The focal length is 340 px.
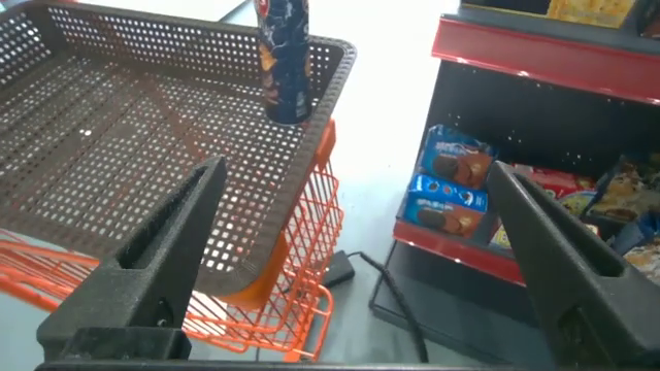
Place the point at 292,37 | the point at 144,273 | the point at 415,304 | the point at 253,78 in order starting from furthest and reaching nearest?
the point at 415,304
the point at 253,78
the point at 292,37
the point at 144,273

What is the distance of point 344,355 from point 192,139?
0.778 m

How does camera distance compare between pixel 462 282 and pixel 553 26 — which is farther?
pixel 462 282

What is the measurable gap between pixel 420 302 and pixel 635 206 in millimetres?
545

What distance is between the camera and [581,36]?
0.334 metres

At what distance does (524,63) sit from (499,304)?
2.672 ft

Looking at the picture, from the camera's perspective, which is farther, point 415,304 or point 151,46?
point 415,304

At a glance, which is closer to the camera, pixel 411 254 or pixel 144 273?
pixel 144 273

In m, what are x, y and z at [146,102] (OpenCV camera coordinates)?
(-0.260, -0.125, 0.473)

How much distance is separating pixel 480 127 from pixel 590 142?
0.198 metres

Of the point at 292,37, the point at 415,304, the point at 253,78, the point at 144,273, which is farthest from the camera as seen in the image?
the point at 415,304

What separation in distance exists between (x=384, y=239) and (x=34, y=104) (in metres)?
1.008

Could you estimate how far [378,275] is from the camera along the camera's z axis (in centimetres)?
109.1

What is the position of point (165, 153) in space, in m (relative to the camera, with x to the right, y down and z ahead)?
(-0.204, -0.047, 0.415)

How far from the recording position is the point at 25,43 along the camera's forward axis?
19.09 inches

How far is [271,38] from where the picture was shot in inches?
13.54

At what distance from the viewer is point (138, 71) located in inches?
20.51

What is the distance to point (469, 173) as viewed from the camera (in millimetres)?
698

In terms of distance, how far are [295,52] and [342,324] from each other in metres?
0.851

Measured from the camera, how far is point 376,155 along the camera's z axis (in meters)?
1.468

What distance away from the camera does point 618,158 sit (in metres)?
0.617

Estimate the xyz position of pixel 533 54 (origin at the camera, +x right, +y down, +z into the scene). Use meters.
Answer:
(0.206, -0.141, 0.347)

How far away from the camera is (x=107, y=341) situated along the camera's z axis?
0.065m
